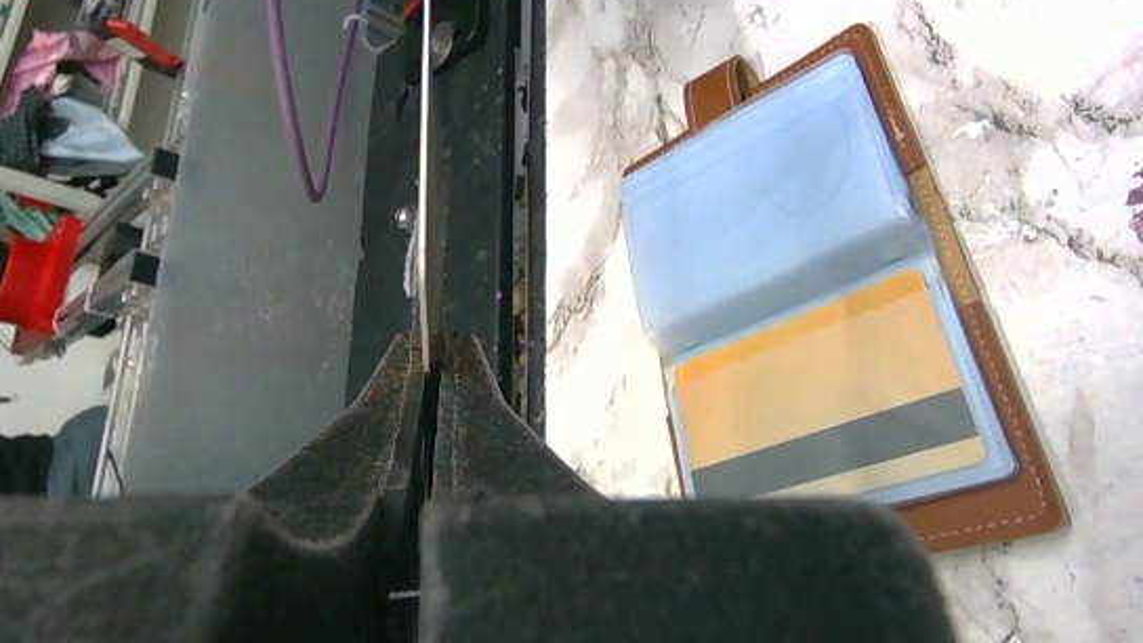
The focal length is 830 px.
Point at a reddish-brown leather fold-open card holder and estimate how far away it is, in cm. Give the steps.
Pixel: (818, 322)
Edges: (666, 377), (969, 265)
Size in the image = √((969 − 666)² + (377 − 265)²) = 323 px
Actual size ≈ 9.9 cm
Depth = focal length × actual size / size in the image = 830 × 9.9 / 323 = 25.4 cm
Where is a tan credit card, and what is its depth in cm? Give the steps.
Pixel: (833, 402)
Edges: (689, 457), (954, 362)
Size in the image = √((954 − 689)² + (457 − 362)²) = 282 px
Actual size ≈ 8.4 cm
Depth = focal length × actual size / size in the image = 830 × 8.4 / 282 = 24.7 cm
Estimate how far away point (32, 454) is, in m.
1.065
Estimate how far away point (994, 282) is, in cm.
21.6
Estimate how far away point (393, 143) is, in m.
0.494
